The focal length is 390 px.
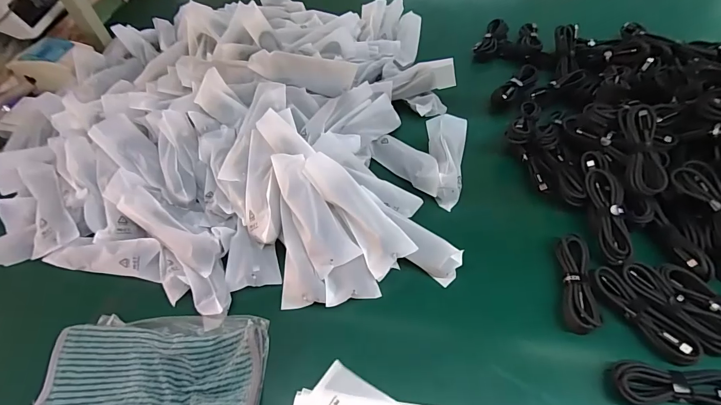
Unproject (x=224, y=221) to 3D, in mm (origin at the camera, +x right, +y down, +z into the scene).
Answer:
(-175, 25, 498)

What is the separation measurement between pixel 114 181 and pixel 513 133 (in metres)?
0.527

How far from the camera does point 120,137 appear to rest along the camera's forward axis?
1.703 feet

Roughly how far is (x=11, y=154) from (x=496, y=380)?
669 mm

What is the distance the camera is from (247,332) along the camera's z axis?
416 millimetres

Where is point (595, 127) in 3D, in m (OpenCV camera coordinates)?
(0.304, -0.098, 0.500)

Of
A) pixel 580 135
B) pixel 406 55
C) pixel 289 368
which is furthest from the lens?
pixel 406 55

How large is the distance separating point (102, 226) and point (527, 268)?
538mm

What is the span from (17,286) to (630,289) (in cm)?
77.5

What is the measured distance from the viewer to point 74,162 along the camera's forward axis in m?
0.522

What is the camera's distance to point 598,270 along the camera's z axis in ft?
1.378

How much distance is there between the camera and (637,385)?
355mm

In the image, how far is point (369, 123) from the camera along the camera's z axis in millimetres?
560

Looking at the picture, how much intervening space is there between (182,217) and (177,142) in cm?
10.7

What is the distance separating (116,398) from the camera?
1.287 ft

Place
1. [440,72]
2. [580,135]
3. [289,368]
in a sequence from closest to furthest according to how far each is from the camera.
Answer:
[289,368], [580,135], [440,72]

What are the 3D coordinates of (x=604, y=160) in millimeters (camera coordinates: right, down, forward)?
(303, -53, 479)

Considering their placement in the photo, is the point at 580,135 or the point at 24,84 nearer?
the point at 580,135

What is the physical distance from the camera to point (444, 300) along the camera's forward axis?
0.435 m

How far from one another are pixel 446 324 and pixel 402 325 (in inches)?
1.86

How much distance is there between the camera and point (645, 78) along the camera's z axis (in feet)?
1.778

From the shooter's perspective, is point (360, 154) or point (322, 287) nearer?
point (322, 287)

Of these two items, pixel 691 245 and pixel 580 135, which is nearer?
pixel 691 245
